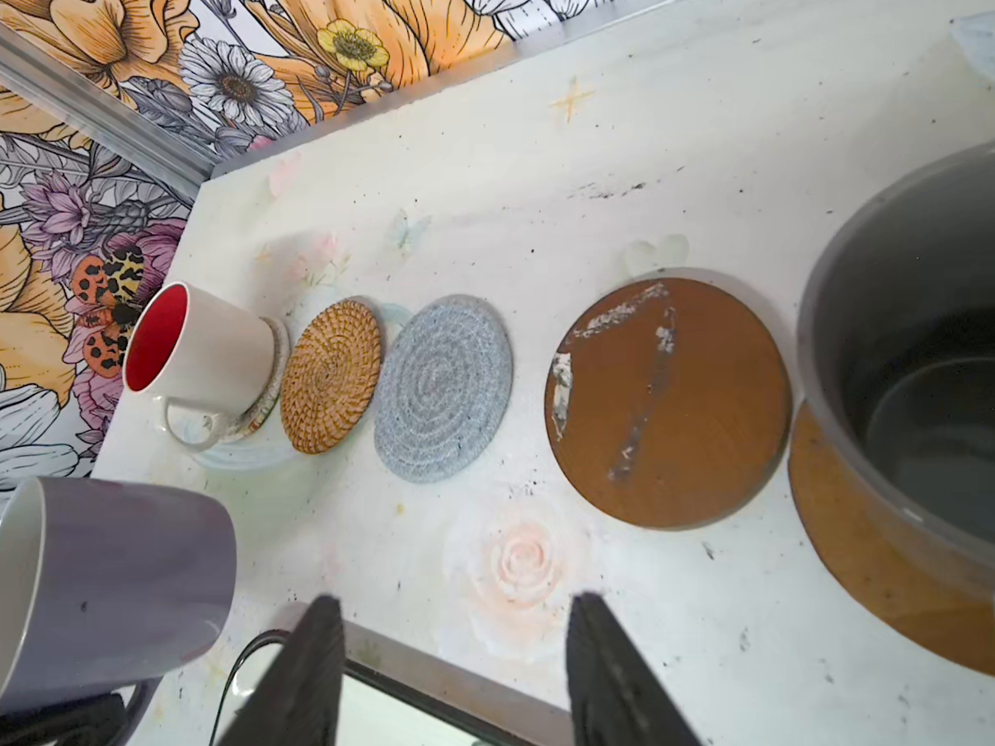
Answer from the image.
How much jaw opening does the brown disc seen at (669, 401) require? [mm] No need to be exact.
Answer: 107 mm.
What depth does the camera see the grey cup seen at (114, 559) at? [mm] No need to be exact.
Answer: 239 mm.
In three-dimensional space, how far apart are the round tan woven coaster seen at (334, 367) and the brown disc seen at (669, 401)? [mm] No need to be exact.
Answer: 245 mm.
